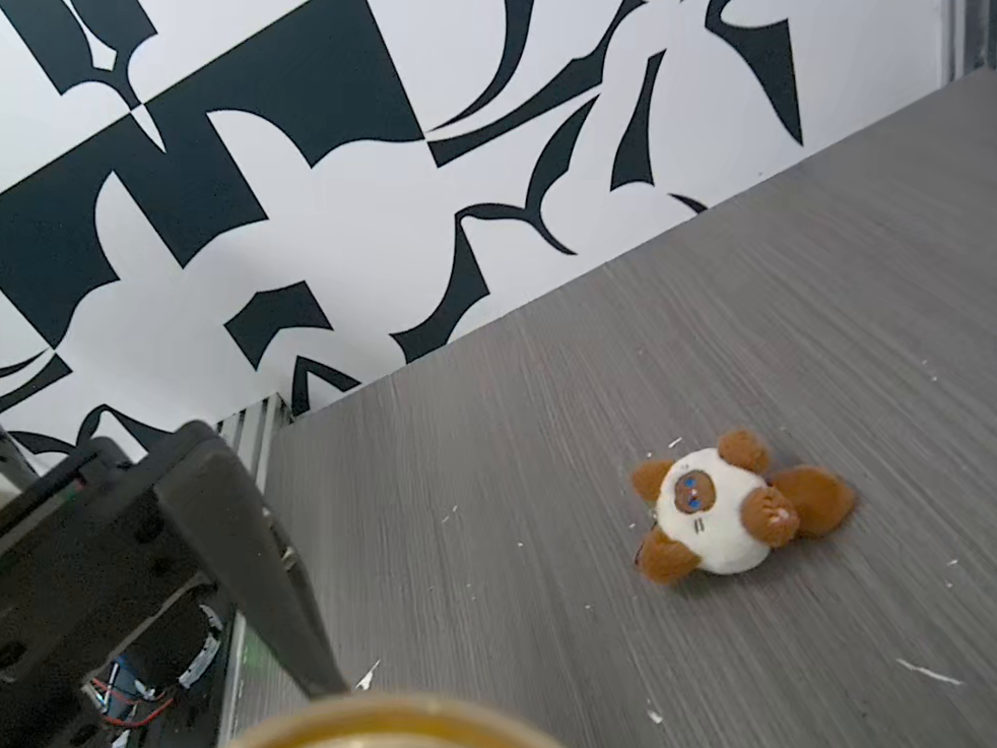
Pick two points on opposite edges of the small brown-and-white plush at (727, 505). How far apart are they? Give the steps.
Physical span ≈ 10.2 cm
Opposite edges: (648, 532), (829, 471)
Span in pixels = √((829 − 648)² + (532 − 471)²) = 191 px
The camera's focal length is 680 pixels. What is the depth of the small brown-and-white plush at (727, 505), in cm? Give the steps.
Depth = focal length × physical span / span in pixels = 680 × 10.2 / 191 = 36.3 cm
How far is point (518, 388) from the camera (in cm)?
57.4
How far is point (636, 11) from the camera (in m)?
0.589
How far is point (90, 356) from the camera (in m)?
0.714
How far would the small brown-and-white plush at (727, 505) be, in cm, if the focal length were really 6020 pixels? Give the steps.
Depth = focal length × physical span / span in pixels = 6020 × 10.2 / 191 = 321.5 cm
